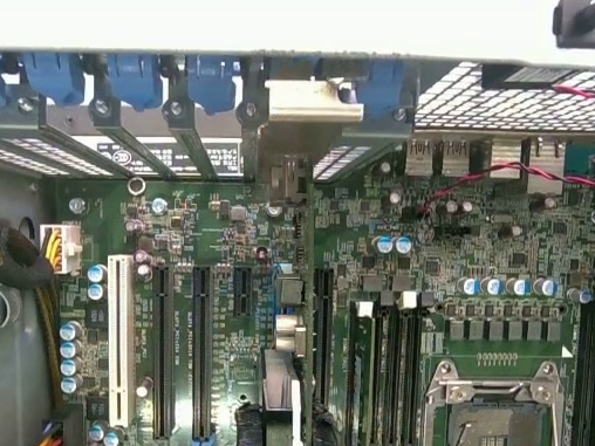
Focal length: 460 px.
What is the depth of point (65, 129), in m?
0.138
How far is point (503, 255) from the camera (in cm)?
24.0
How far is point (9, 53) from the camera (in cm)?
11.8
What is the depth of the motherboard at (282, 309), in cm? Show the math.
True size ≈ 27.3 cm
Edge pixels: (61, 295), (578, 329)
Apparent size = √((578 - 61)² + (329 - 295)²) = 518 px
Distance = focal length · true size / apparent size = 460 · 27.3 / 518 = 24.2 cm
